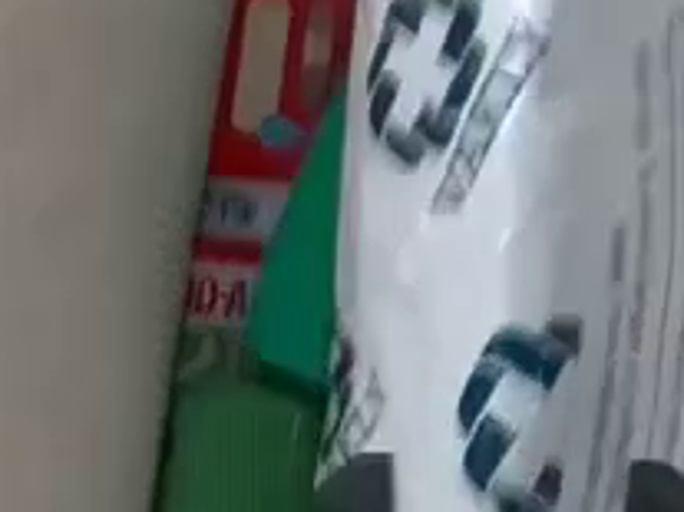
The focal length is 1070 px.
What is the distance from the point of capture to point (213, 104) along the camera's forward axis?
19.3 centimetres

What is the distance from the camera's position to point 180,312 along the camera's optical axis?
0.607 feet

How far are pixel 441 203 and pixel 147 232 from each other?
0.280ft

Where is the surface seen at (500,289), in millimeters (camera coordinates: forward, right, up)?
(103, 15, -3)

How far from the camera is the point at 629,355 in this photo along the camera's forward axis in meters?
0.107

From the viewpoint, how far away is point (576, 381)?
10.3 cm

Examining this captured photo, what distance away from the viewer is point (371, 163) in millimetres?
116

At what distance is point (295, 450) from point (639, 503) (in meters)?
0.085

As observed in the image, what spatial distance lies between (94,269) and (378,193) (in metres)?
0.077

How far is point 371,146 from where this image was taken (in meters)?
0.116

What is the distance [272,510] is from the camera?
0.573 ft

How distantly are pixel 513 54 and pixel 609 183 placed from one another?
0.016 m

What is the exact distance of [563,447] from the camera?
0.334ft

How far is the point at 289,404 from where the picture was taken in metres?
0.177

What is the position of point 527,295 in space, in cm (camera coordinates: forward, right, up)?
(10.2, 1.8, -0.4)

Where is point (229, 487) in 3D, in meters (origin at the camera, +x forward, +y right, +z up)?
(0.174, -0.018, -0.038)
